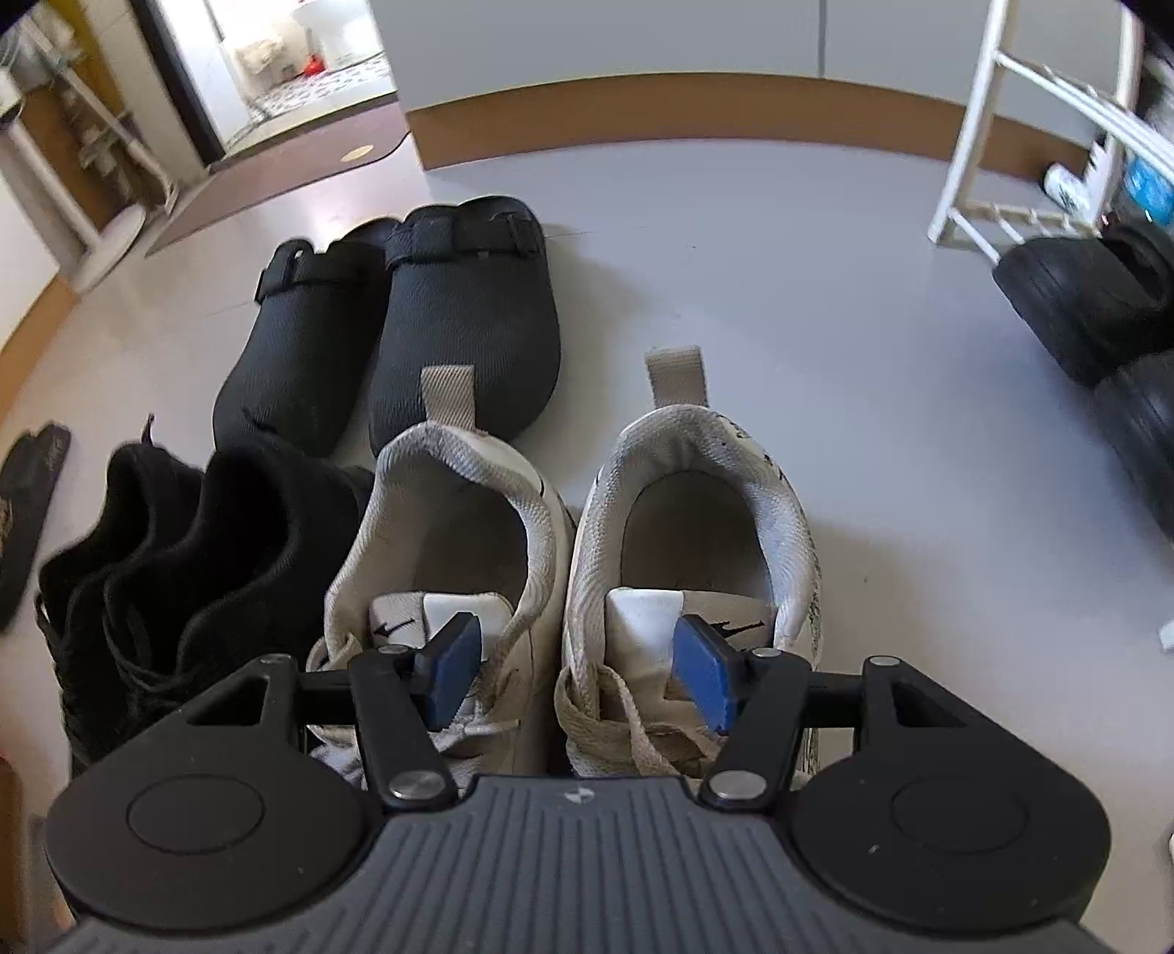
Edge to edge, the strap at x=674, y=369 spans 2 centimeters.
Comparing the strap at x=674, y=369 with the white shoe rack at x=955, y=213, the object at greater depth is the white shoe rack.
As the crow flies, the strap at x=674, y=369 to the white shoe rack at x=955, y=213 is 41 centimeters.
